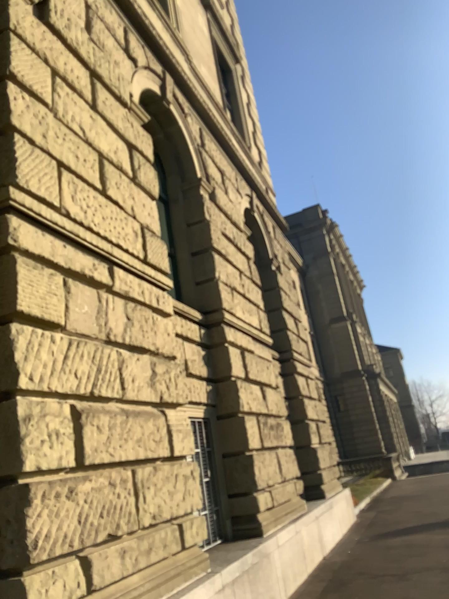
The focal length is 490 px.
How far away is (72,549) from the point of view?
3.12 meters

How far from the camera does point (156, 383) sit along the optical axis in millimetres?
4758

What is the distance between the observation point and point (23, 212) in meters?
3.58

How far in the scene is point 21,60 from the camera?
13.7 feet

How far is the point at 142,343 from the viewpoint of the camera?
4734 millimetres

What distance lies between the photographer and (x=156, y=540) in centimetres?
403

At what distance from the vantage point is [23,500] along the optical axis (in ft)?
9.64

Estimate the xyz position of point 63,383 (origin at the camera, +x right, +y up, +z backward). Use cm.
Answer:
(-114, -65, -350)

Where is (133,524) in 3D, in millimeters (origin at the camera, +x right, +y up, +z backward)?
(-692, -1772, -3764)

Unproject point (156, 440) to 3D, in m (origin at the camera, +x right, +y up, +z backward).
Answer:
(-0.61, -1.34, -4.50)

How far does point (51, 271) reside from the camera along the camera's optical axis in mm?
3729

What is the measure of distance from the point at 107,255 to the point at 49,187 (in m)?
0.86

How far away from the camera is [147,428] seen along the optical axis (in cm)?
438

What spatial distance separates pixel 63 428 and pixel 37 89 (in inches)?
115

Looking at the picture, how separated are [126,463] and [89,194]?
2418mm
